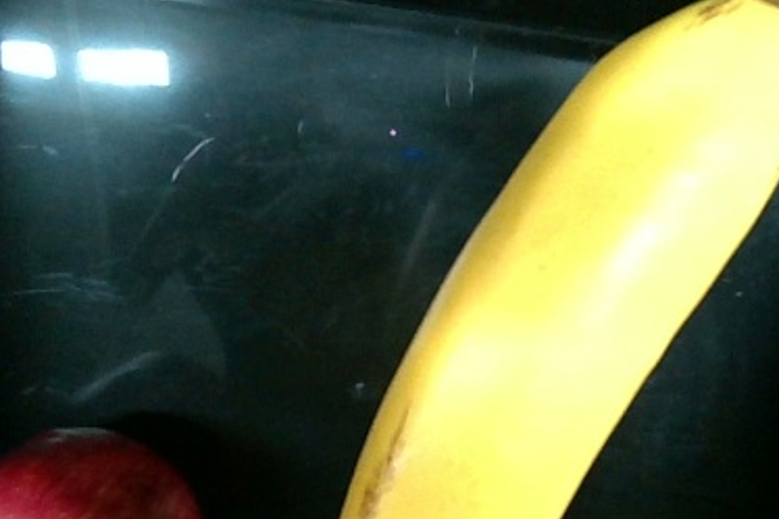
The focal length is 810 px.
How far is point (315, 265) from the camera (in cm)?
23.4
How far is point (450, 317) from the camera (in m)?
0.12
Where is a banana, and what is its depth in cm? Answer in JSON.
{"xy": [648, 180], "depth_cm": 11.3}
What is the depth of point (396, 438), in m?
0.12
